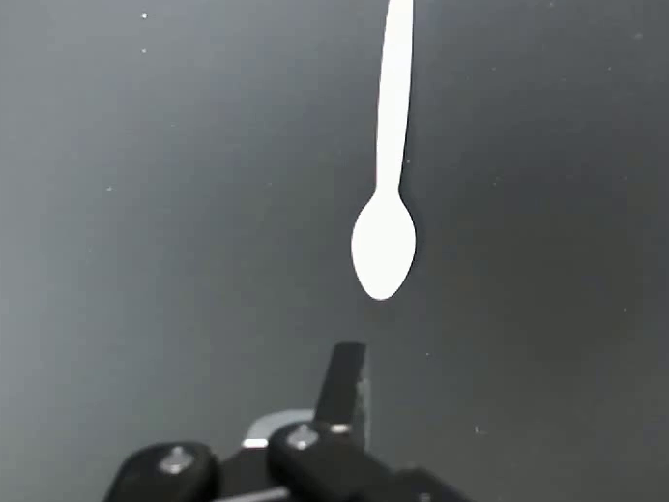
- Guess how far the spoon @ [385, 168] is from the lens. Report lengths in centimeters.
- About 35.2 cm
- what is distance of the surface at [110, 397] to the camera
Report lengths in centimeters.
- About 41.8 cm
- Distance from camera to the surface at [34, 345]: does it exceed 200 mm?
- Yes
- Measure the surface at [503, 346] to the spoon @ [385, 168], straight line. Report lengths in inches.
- About 4.8 in
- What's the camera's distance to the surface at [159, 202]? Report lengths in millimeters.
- About 371 mm
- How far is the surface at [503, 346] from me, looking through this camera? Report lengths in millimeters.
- About 387 mm
